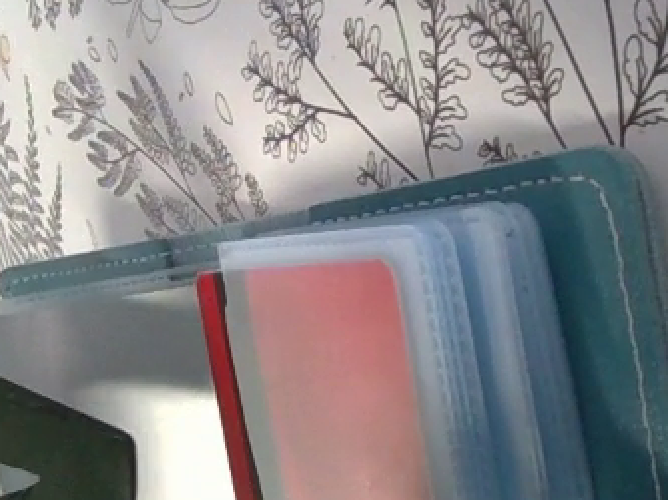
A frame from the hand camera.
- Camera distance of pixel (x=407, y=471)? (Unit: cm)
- Looks like 10.5 cm.
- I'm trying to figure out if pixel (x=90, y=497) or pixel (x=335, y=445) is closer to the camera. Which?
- Pixel (x=335, y=445) is the nearer one.
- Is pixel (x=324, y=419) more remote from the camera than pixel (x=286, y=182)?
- No.
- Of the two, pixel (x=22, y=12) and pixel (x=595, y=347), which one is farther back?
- Pixel (x=22, y=12) is farther.
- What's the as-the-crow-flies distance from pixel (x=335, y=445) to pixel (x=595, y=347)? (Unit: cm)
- My estimate is 4.4 cm.
